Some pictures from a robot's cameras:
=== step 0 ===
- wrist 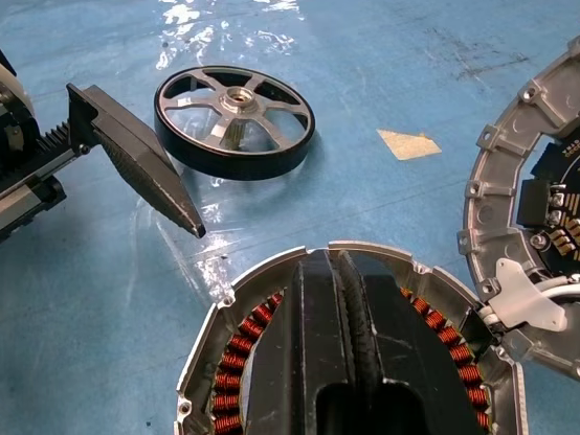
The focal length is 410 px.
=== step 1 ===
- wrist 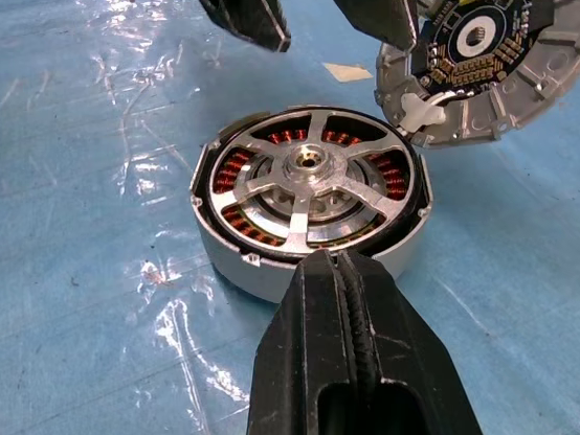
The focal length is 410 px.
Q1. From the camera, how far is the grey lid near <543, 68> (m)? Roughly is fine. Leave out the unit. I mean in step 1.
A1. 0.13

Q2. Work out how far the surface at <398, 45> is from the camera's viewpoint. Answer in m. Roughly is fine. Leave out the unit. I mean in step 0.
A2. 0.30

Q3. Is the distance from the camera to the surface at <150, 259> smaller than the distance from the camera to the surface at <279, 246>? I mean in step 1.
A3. no

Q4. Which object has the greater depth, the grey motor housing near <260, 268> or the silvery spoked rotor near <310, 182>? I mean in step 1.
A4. silvery spoked rotor

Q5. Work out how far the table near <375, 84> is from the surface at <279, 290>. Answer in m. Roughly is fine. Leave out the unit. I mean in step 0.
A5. 0.18

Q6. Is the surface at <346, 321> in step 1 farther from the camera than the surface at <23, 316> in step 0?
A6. no

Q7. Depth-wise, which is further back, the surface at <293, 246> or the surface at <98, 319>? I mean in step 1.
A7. surface at <98, 319>

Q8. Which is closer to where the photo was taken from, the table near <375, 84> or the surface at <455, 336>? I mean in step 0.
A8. surface at <455, 336>

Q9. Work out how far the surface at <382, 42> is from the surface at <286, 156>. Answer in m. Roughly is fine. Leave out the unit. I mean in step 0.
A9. 0.16

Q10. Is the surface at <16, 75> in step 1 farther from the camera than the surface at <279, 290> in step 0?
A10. yes

